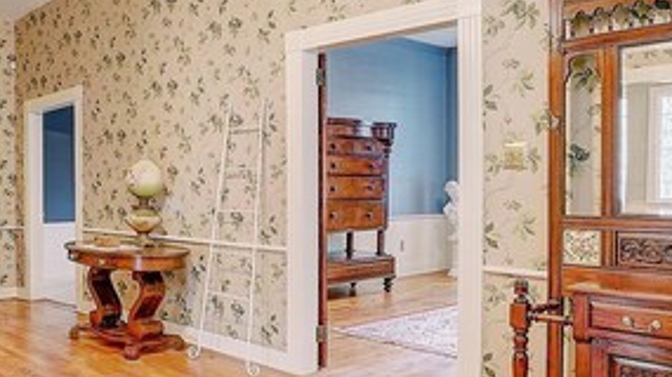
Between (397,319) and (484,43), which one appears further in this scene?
(397,319)

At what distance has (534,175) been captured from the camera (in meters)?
3.30

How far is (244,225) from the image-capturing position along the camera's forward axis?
14.7 ft

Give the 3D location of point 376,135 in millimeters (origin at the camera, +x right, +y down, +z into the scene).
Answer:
(348, -535, 7160)

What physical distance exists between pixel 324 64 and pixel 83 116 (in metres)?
2.60

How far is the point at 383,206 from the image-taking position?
23.5 ft

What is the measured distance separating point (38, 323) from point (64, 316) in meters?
0.34

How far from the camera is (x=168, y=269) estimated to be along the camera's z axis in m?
4.56

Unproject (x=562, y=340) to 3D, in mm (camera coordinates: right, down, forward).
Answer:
(887, 628, 3054)

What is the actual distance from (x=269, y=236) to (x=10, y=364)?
1890 millimetres

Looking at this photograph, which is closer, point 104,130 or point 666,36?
point 666,36

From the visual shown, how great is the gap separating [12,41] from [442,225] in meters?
5.53

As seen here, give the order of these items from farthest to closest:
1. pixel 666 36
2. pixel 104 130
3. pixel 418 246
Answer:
1. pixel 418 246
2. pixel 104 130
3. pixel 666 36

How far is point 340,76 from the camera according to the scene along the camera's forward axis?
24.1 feet

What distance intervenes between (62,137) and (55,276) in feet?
5.92

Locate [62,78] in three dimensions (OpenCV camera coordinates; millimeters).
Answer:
(-2537, -1030, 5932)

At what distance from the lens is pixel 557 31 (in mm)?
2996

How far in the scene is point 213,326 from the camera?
4672 millimetres

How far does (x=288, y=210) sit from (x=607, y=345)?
1998 millimetres

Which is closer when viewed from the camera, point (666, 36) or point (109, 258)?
point (666, 36)

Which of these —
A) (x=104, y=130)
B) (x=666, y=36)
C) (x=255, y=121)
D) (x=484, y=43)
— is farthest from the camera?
(x=104, y=130)

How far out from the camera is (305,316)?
4.21m

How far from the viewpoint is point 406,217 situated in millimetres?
8355
